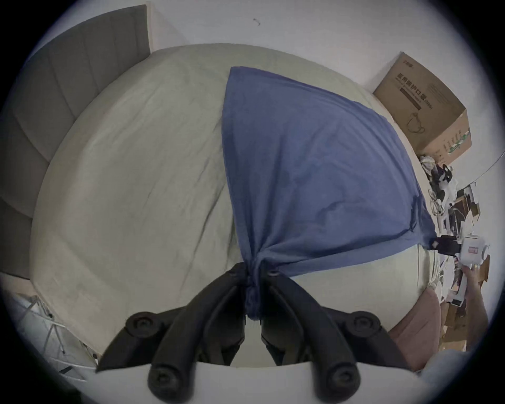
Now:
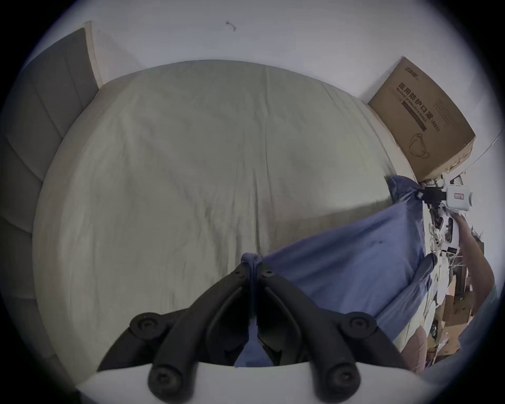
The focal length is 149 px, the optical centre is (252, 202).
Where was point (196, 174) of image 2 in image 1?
[227, 76]
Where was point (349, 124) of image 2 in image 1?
[340, 87]
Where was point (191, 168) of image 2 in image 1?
[224, 74]
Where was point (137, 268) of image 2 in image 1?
[180, 97]
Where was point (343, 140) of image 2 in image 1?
[329, 89]
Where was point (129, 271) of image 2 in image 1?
[174, 99]
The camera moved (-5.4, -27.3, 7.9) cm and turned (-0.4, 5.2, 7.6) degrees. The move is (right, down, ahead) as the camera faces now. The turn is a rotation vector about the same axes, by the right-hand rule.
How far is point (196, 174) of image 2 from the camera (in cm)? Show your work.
In image 1: (227, 76)
Lens distortion: too large to triangulate
Estimated depth ~ 19.8 cm
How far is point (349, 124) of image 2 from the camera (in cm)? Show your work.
In image 1: (340, 87)
Lens distortion: too large to triangulate
Estimated depth ~ 37.8 cm
